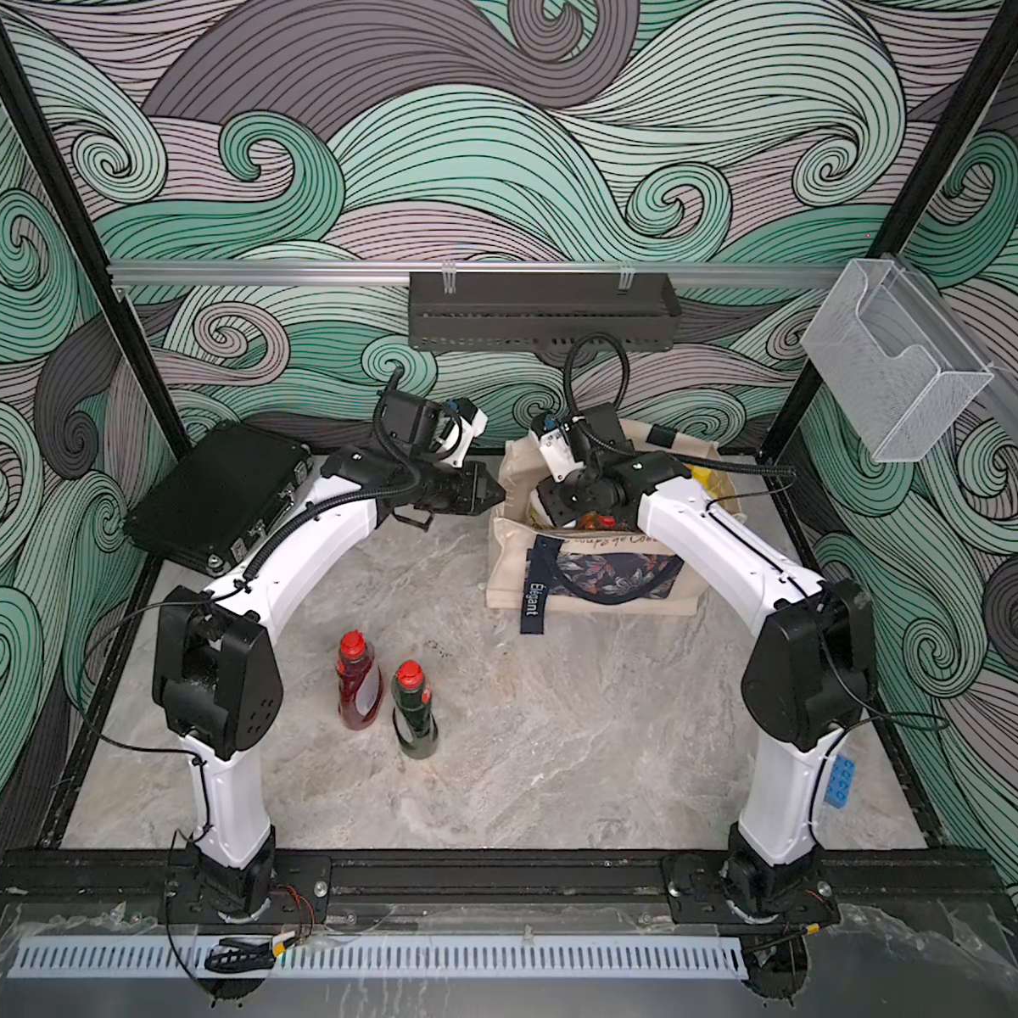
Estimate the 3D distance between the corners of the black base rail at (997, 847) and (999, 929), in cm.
9.7
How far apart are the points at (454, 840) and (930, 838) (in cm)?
62.5
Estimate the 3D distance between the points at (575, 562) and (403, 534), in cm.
33.8
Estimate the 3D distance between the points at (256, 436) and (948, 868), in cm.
123.7
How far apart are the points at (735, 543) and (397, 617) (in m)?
0.58
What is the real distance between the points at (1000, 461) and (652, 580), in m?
0.44
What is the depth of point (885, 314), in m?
0.95
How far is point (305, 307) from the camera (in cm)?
105.1
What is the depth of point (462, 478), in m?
0.76
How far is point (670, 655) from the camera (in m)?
0.96
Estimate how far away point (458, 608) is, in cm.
101.4
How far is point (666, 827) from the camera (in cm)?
80.3
